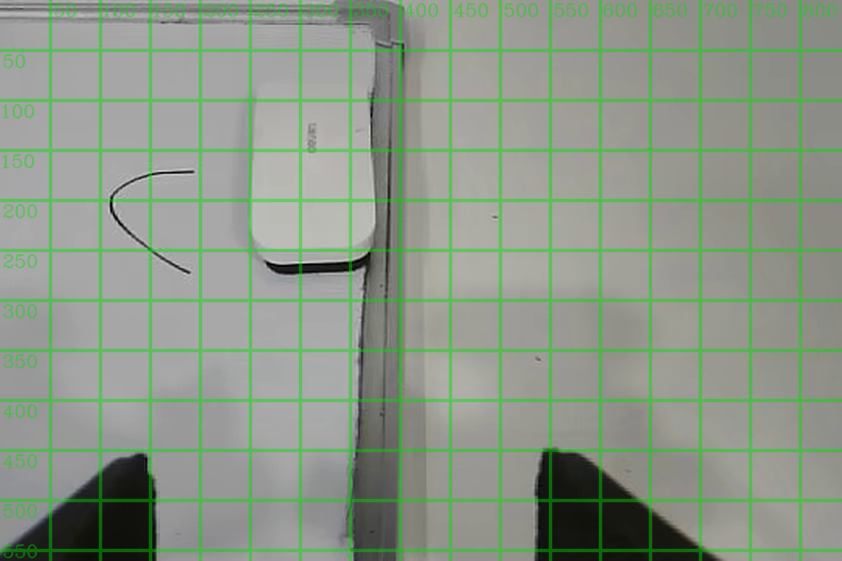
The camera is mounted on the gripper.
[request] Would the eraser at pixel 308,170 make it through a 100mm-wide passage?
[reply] yes
